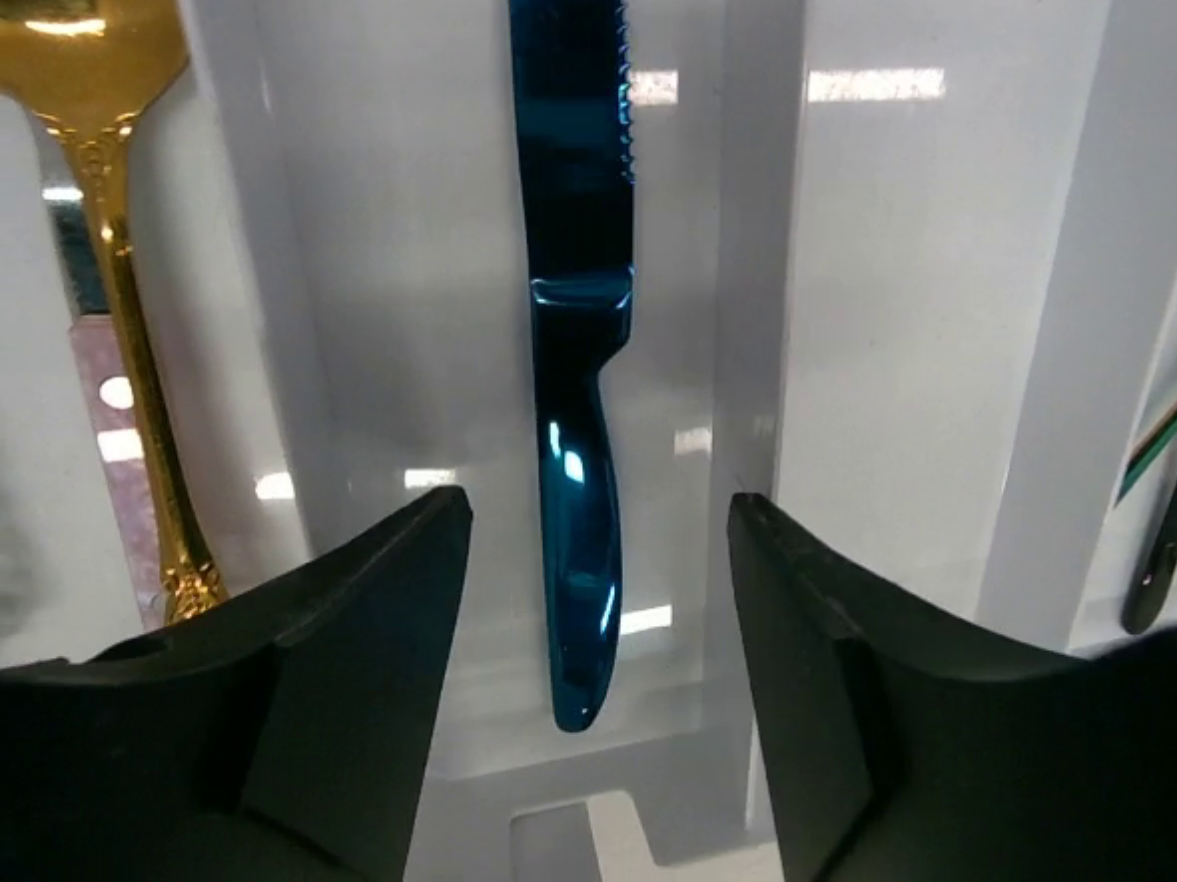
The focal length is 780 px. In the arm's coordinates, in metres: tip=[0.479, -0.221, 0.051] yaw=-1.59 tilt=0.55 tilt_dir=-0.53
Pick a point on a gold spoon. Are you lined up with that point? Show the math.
Gold spoon: pixel (114, 264)
Going straight down, the gripper lands at: (588, 479)
Offset right in the image ≈ -0.075 m
Offset up in the image ≈ 0.049 m
Image right, in the arm's axes = (cos(yaw), sin(yaw)) = (cos(-1.59), sin(-1.59)) = (-0.019, -1.000)
Image up, in the arm's axes = (-sin(yaw), cos(yaw)) = (1.000, -0.019)
Move = offset right · image right + offset up · image up = -0.075 · (-0.019, -1.000) + 0.049 · (1.000, -0.019) = (0.050, 0.074) m
Target = tip + move = (0.479, -0.221) + (0.050, 0.074) = (0.529, -0.147) m
Length of the move = √(0.050² + 0.074²) = 0.089 m
Lined up (within 0.02 m)? 0.089 ≥ 0.02, so no
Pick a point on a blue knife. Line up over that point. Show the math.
Blue knife: pixel (581, 424)
Going straight down, the gripper lands at: (588, 479)
Offset right in the image ≈ -0.001 m
Offset up in the image ≈ 0.012 m
Image right, in the arm's axes = (cos(yaw), sin(yaw)) = (cos(-1.59), sin(-1.59)) = (-0.019, -1.000)
Image up, in the arm's axes = (-sin(yaw), cos(yaw)) = (1.000, -0.019)
Move = offset right · image right + offset up · image up = -0.001 · (-0.019, -1.000) + 0.012 · (1.000, -0.019) = (0.012, 0.001) m
Target = tip + move = (0.479, -0.221) + (0.012, 0.001) = (0.491, -0.220) m
Length of the move = √(0.012² + 0.001²) = 0.012 m
Lined up before the move (within 0.02 m)? 0.012 < 0.02, so yes
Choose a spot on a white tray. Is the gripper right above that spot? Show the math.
White tray: pixel (749, 224)
Going straight down, the gripper lands at: (588, 479)
Offset right in the image ≈ 0.033 m
Offset up in the image ≈ 0.049 m
Image right, in the arm's axes = (cos(yaw), sin(yaw)) = (cos(-1.59), sin(-1.59)) = (-0.019, -1.000)
Image up, in the arm's axes = (-sin(yaw), cos(yaw)) = (1.000, -0.019)
Move = offset right · image right + offset up · image up = 0.033 · (-0.019, -1.000) + 0.049 · (1.000, -0.019) = (0.048, -0.034) m
Target = tip + move = (0.479, -0.221) + (0.048, -0.034) = (0.527, -0.255) m
Length of the move = √(0.048² + (-0.034)²) = 0.059 m
Lined up (within 0.02 m)? 0.059 ≥ 0.02, so no
